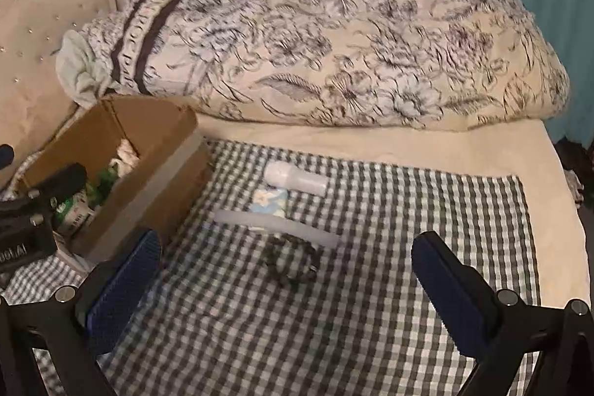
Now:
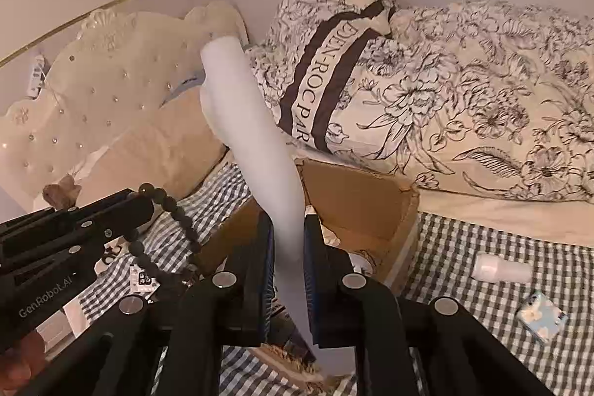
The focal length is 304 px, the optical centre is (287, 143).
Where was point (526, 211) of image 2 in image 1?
[335, 136]
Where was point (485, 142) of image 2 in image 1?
[280, 70]
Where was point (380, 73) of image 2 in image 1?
[190, 19]
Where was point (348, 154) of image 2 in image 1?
[162, 93]
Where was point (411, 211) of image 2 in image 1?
[178, 125]
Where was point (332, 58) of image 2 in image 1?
[152, 11]
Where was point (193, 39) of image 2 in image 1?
[63, 11]
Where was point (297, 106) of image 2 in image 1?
[122, 56]
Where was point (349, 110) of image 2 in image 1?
[161, 54]
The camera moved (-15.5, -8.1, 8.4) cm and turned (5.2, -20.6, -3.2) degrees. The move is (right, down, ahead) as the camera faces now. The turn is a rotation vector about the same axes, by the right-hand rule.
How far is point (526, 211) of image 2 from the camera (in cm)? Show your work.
In image 1: (335, 136)
Lens distortion: too large to triangulate
Depth by eye ≈ 42.1 cm
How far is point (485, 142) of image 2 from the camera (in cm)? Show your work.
In image 1: (280, 70)
Lens distortion: too large to triangulate
Depth by eye ≈ 45.0 cm
